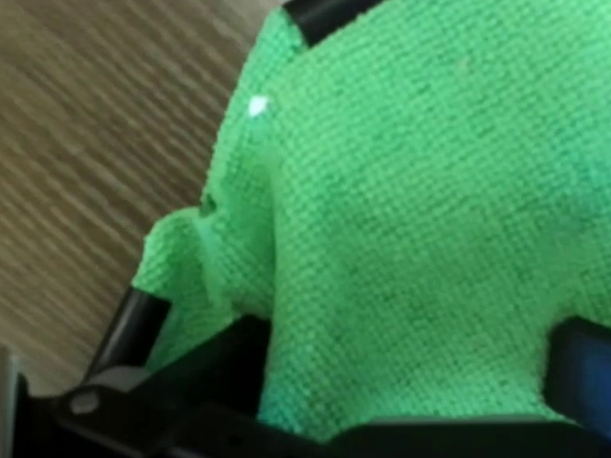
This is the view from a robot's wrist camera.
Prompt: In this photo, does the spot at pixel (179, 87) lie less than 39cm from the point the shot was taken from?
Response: Yes

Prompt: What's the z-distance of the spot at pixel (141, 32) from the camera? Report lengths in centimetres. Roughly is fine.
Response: About 16cm

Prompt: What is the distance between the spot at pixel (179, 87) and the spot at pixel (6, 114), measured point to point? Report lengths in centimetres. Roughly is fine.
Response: About 5cm

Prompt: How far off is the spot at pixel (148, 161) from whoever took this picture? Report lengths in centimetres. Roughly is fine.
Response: About 16cm

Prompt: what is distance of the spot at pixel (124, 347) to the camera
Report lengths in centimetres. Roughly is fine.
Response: About 14cm

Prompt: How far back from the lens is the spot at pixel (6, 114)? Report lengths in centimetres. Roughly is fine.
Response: About 16cm

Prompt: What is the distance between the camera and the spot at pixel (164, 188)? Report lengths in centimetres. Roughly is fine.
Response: About 17cm

